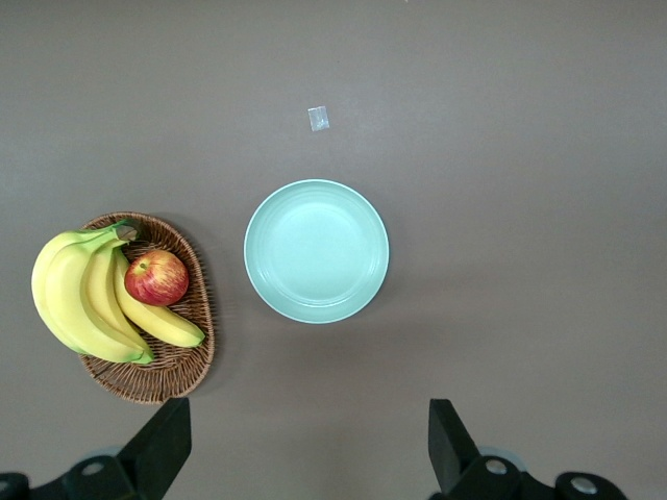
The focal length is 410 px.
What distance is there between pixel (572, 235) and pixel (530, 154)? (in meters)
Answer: Around 0.127m.
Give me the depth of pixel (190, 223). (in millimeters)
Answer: The camera is 577mm from pixel (190, 223).
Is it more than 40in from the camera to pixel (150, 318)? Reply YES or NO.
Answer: NO
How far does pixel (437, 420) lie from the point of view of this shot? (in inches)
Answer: Depth: 5.4in.
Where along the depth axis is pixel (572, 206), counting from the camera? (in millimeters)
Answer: The camera is 549mm from pixel (572, 206).
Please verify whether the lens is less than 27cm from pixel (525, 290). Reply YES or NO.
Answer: NO
